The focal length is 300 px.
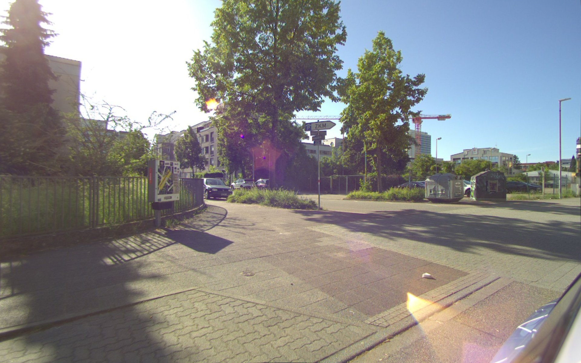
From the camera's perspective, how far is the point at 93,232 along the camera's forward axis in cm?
623

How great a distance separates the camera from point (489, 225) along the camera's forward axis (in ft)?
28.5

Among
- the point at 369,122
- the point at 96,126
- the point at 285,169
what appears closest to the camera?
the point at 96,126

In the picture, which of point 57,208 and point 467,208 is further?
point 467,208

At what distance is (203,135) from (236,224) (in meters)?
71.1

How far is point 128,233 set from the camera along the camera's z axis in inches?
272

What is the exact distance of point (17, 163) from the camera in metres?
12.6

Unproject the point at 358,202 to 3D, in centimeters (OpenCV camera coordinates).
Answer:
(412, 134, 1720)

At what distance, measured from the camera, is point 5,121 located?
1168 cm

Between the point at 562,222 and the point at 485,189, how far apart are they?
985cm

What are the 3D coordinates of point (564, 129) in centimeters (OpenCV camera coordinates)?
(1956, -332, 2115)

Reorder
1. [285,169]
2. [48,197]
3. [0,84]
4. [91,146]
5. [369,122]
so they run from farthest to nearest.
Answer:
[285,169], [369,122], [0,84], [91,146], [48,197]

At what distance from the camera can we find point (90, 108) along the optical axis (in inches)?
411

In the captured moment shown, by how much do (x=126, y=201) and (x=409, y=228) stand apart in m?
7.87

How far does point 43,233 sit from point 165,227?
2569 mm

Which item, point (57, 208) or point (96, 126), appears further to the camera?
point (96, 126)

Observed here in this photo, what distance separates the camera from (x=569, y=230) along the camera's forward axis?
809 cm

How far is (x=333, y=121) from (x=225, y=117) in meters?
5.68

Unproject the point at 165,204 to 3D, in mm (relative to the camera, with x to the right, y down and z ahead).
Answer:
(-3145, 667, 7813)

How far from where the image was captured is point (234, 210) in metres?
11.1

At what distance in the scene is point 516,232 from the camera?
7746 millimetres

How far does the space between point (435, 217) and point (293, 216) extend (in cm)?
470

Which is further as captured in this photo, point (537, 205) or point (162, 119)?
point (537, 205)
